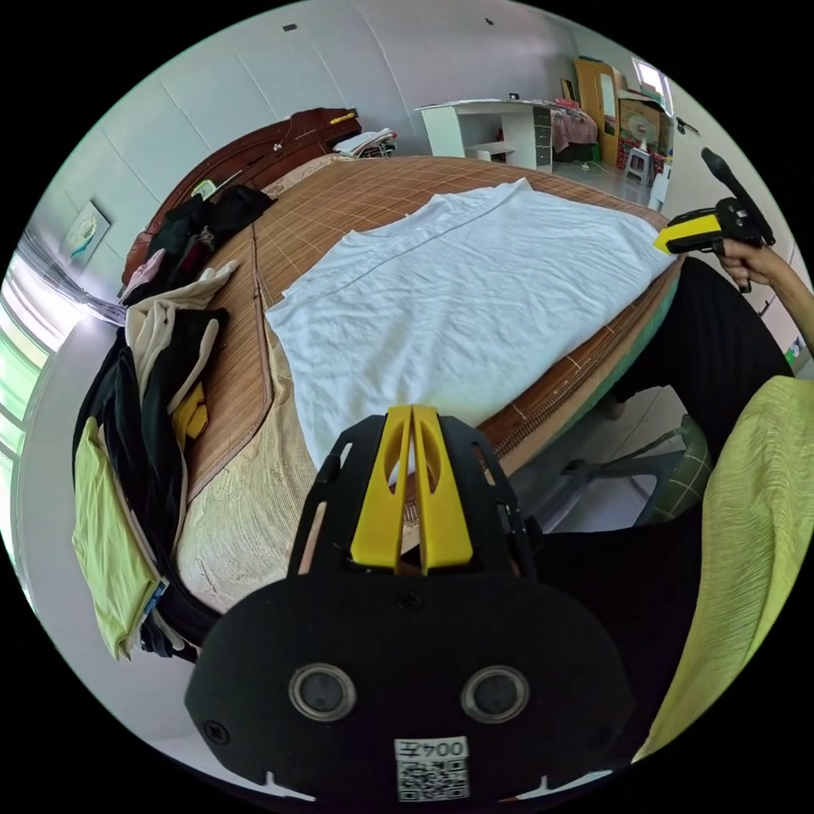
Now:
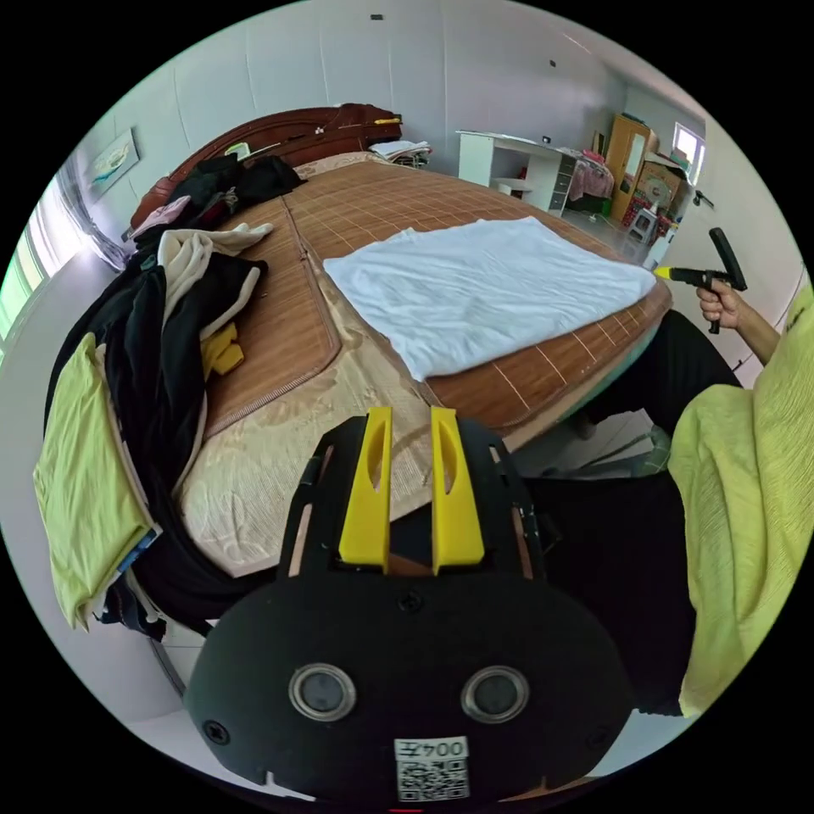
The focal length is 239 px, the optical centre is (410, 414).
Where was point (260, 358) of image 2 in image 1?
[219, 418]
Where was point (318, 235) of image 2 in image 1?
[272, 263]
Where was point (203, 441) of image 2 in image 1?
[187, 504]
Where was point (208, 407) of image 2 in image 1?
[187, 472]
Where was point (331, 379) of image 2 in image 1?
[259, 445]
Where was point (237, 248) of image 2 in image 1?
[208, 296]
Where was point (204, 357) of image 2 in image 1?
[177, 427]
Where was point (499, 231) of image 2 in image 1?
[458, 203]
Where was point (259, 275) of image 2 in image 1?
[217, 326]
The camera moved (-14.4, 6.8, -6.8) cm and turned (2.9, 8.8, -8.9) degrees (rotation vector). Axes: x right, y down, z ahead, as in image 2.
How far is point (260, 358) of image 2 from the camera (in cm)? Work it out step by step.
In image 1: (219, 418)
Lens distortion: too large to triangulate
Depth by eye ≈ 38.1 cm
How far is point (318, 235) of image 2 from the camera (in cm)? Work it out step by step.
In image 1: (272, 263)
Lens distortion: too large to triangulate
Depth by eye ≈ 61.2 cm
